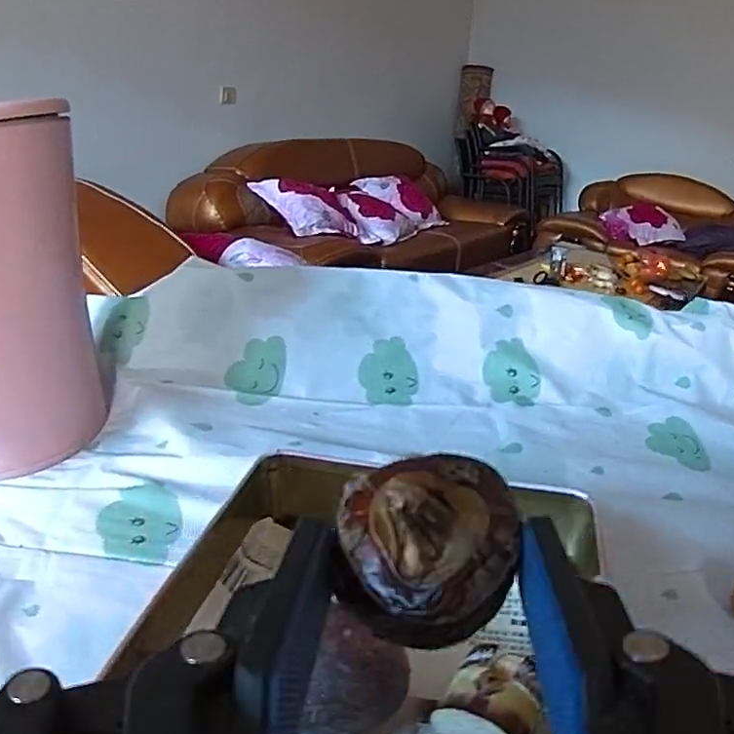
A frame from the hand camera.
quick check: the tray or the brown fruit closer to cam? Reply in plain English.
The brown fruit is nearer.
How broad is the brown fruit? Reply in plain English.
Looks like 3.4 centimeters.
